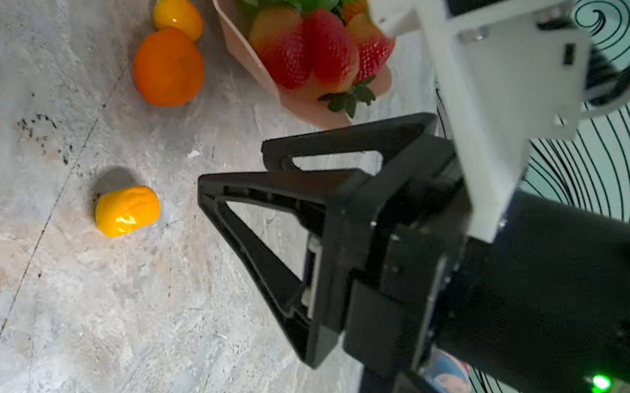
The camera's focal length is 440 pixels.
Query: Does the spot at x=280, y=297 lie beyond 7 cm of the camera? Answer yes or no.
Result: Yes.
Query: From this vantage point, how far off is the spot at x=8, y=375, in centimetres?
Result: 17.5 cm.
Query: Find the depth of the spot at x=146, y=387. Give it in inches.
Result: 9.6 in.
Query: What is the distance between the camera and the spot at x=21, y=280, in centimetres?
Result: 18.0 cm.
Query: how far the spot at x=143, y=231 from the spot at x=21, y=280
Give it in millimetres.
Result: 75 mm.
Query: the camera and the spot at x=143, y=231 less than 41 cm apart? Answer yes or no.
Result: Yes.
